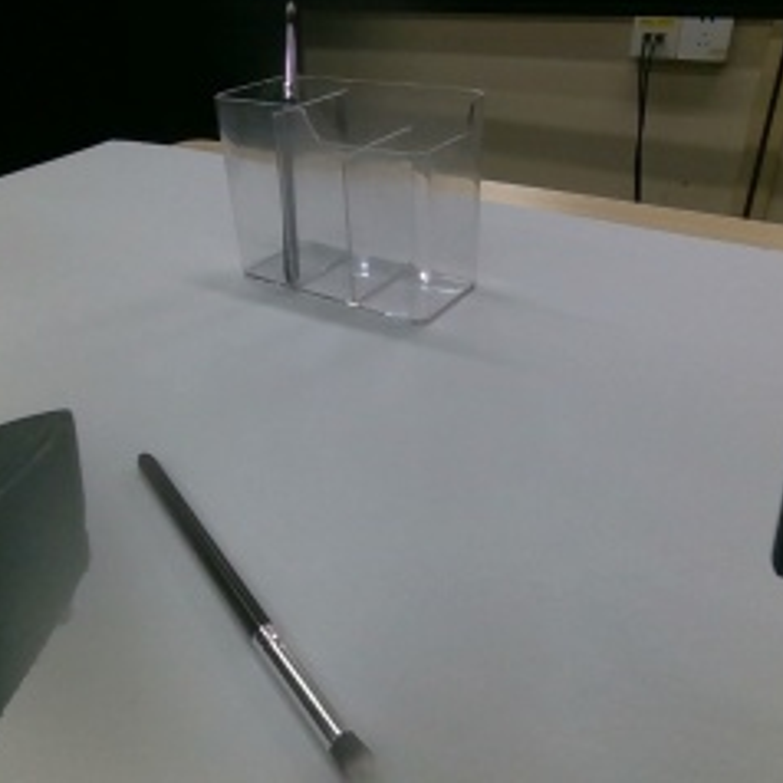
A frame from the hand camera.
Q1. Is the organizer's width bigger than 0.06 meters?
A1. Yes

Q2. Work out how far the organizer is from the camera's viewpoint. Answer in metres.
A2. 0.336 meters

